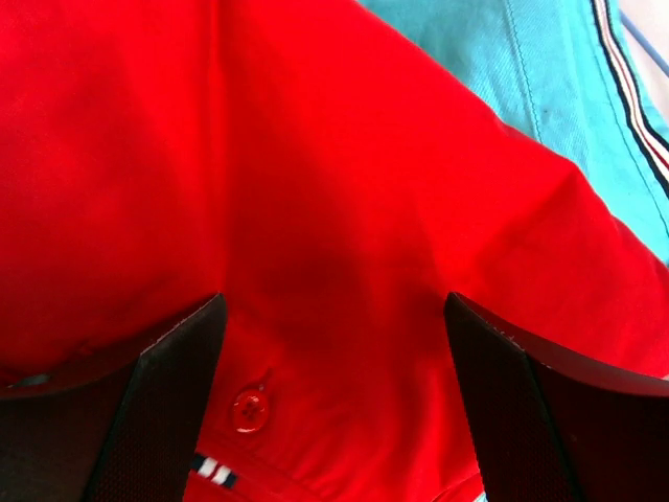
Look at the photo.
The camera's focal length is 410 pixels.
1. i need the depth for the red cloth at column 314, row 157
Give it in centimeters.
~13.7 cm
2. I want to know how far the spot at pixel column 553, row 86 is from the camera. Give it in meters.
~0.169 m
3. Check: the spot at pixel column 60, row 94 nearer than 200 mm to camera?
yes
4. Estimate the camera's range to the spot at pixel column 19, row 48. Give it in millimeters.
~111 mm
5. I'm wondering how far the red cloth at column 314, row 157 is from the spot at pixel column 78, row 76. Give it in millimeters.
~72 mm
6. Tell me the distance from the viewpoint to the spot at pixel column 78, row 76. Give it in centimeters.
~11.7 cm
